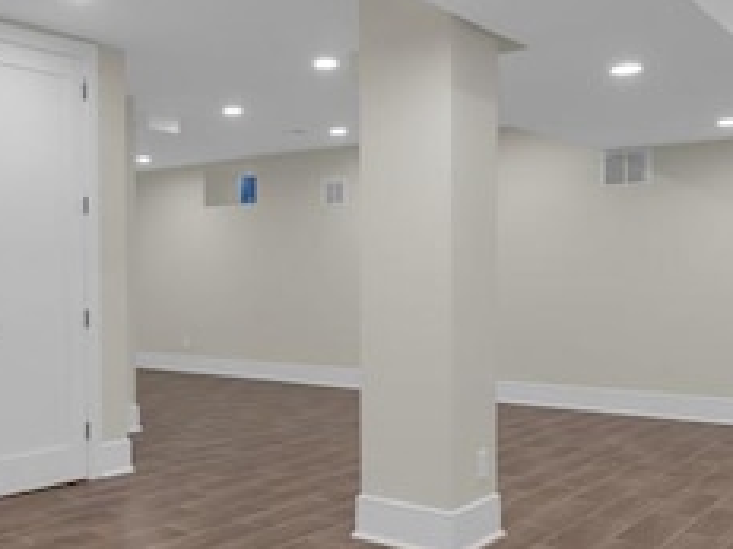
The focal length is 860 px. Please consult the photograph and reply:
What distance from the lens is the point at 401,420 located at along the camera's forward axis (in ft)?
13.6

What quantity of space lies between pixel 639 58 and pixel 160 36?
2697mm

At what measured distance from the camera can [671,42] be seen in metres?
4.84

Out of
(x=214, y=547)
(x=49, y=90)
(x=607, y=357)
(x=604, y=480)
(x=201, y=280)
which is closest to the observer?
(x=214, y=547)

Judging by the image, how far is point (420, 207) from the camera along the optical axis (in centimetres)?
410

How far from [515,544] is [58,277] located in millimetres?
2882

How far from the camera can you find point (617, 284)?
8724mm

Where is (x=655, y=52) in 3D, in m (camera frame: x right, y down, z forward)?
(1.45, -1.17, 5.05)

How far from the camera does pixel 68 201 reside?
501 cm

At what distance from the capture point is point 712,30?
463 cm

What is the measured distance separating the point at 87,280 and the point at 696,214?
18.3ft

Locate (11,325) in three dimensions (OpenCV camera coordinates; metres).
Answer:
(-2.05, 0.29, 4.64)

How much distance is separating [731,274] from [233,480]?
494cm

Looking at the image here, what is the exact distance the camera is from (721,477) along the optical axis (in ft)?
19.9

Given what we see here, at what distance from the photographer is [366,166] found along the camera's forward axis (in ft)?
14.0

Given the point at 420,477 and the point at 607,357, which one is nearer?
the point at 420,477

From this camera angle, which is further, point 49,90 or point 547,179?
point 547,179

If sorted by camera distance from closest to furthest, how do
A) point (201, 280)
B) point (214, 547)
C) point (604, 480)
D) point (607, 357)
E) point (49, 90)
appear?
point (214, 547) < point (49, 90) < point (604, 480) < point (607, 357) < point (201, 280)

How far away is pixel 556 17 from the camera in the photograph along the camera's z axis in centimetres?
426

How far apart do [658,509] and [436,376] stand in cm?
187

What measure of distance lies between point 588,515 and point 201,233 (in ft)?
24.6

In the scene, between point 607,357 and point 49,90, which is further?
point 607,357

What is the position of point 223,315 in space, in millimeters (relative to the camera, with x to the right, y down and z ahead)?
(-1938, 546, 11191)
